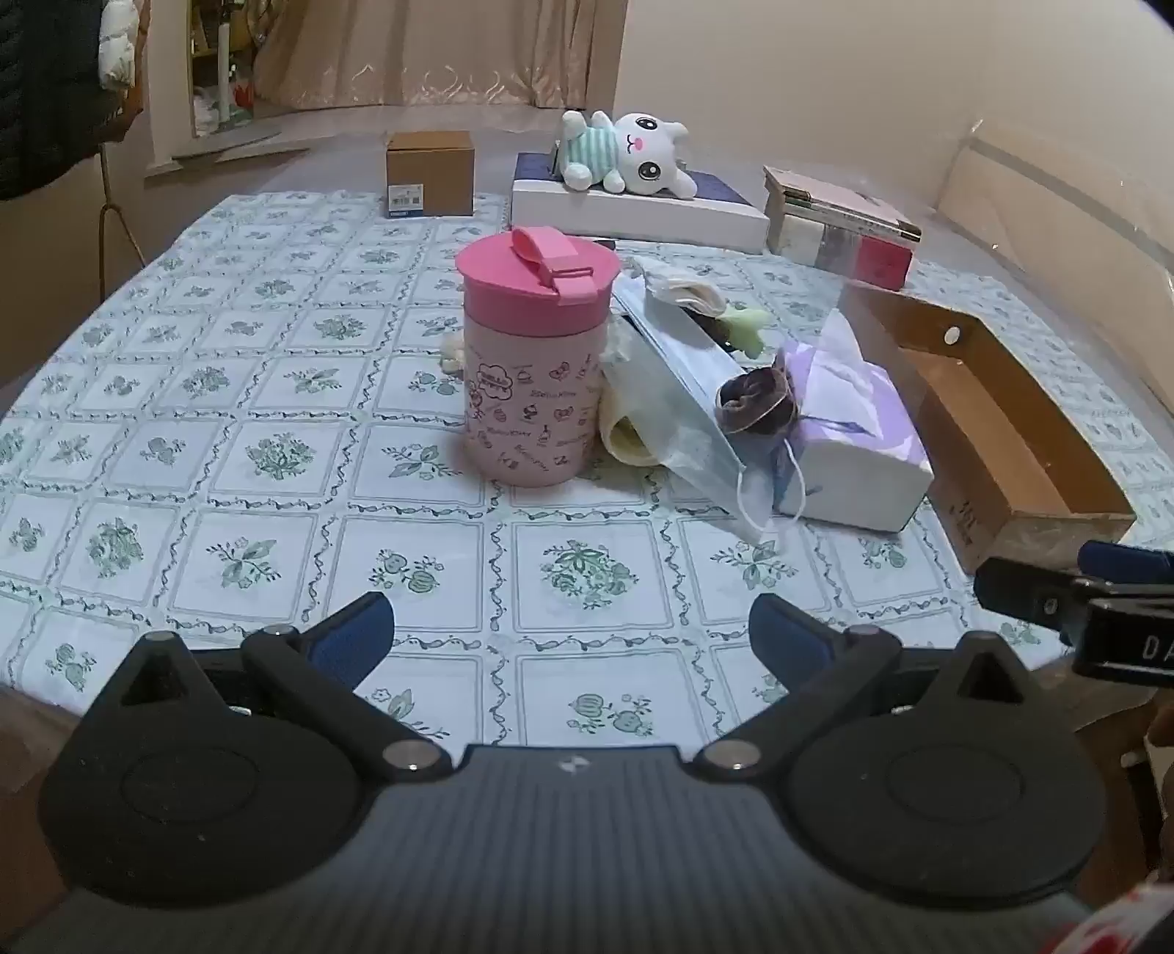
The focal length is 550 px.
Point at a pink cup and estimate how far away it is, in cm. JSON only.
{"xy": [536, 286], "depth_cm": 25.8}
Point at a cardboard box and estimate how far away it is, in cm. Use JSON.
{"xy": [430, 166], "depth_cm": 64.5}
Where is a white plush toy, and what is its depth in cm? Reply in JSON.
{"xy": [629, 153], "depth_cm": 62.8}
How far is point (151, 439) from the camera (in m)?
0.322
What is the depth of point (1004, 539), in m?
0.287
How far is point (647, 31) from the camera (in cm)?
114.1
